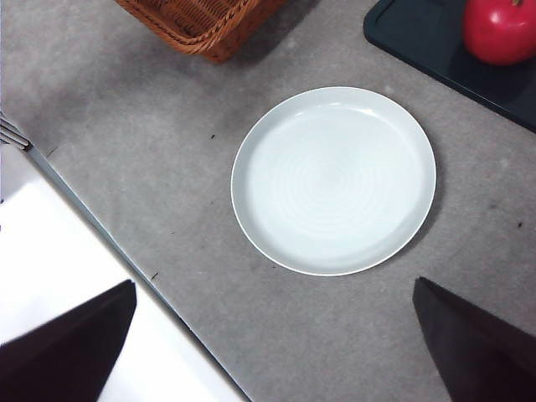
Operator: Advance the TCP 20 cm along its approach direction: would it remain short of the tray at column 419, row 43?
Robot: Yes
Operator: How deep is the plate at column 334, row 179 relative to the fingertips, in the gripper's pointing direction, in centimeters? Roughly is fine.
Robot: 24
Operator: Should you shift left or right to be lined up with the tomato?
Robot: right
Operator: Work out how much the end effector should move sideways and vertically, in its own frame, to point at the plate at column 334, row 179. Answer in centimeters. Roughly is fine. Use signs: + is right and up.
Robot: [6, -4]
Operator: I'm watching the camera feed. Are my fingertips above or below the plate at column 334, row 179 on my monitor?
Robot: Below
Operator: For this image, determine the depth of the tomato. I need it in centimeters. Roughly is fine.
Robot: 30
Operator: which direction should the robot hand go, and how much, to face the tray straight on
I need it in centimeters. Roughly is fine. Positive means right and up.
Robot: [15, 8]
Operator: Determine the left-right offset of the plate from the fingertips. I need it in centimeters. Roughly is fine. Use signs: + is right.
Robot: 6
